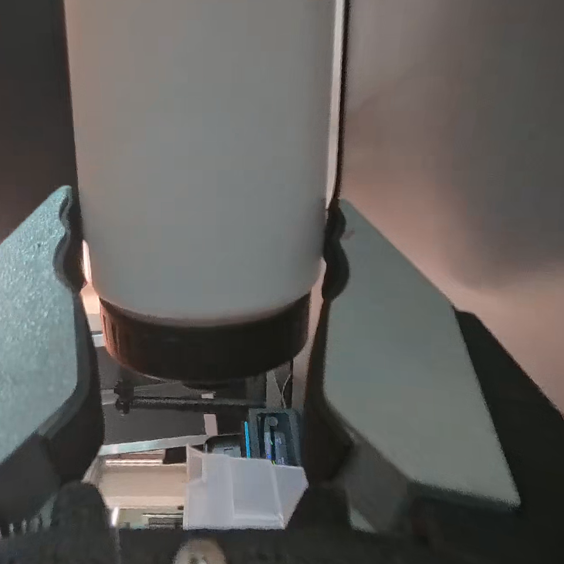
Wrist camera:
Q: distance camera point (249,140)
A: 10.3 cm
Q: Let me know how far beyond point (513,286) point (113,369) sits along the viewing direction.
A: 63.1 cm
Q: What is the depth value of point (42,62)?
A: 31.4 cm
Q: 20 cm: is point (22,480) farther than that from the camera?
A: no
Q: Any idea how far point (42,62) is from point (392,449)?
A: 36.3 cm
